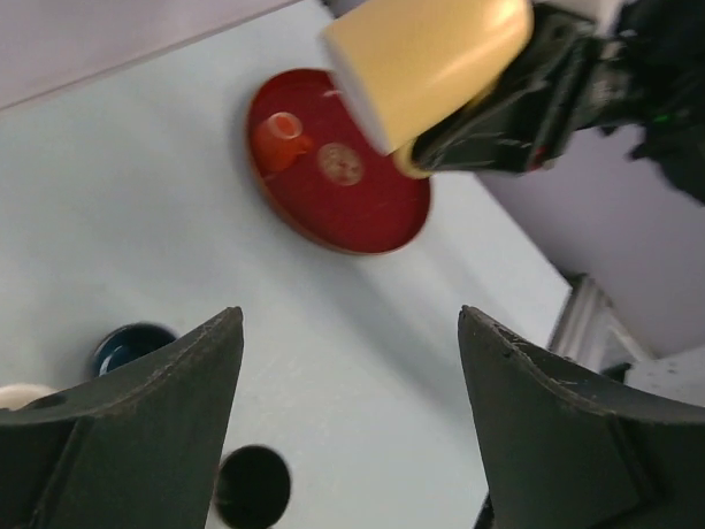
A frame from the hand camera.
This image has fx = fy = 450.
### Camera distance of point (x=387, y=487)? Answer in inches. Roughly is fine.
Relative to the camera, point (x=387, y=487) sits at a depth of 20 inches.

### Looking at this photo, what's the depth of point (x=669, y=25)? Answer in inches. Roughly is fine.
Point (x=669, y=25) sits 11 inches from the camera.

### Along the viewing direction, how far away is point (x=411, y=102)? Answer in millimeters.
The depth of point (x=411, y=102) is 245 millimeters.

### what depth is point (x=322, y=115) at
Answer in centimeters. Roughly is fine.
Looking through the camera, point (x=322, y=115) is about 67 centimeters away.

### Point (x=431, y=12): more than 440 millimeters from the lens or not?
No

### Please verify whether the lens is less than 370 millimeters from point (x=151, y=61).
No

